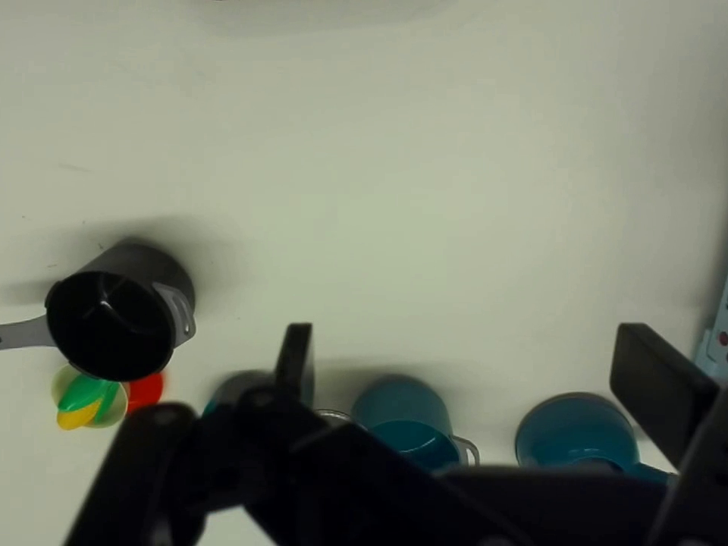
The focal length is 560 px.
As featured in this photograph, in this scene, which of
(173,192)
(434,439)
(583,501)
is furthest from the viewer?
(434,439)

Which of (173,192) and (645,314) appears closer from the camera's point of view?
(173,192)

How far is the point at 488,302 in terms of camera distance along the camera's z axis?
1.850 ft

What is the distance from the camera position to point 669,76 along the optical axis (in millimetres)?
483

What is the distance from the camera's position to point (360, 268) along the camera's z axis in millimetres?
551

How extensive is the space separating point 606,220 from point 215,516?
0.557 metres

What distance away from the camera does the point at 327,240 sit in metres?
0.540

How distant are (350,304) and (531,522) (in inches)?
18.98

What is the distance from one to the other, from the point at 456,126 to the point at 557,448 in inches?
13.30

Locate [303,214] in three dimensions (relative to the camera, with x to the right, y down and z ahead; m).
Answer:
(-0.058, -0.056, 0.531)

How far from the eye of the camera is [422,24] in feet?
1.538

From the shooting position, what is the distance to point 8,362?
1.958ft

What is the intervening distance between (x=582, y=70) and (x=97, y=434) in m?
0.629

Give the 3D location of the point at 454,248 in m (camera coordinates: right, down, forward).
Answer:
(0.088, -0.024, 0.542)

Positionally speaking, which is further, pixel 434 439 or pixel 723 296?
pixel 434 439

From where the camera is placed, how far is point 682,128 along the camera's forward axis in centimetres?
49.9

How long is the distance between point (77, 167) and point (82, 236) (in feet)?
0.225

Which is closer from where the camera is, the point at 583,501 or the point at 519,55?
the point at 583,501

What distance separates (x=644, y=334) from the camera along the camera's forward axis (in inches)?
5.69

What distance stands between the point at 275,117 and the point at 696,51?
14.27 inches

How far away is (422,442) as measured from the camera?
617 millimetres

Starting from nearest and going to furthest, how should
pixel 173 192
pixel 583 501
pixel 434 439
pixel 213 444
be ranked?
1. pixel 583 501
2. pixel 213 444
3. pixel 173 192
4. pixel 434 439

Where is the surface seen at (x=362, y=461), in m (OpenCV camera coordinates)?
(0.000, 0.030, 0.090)
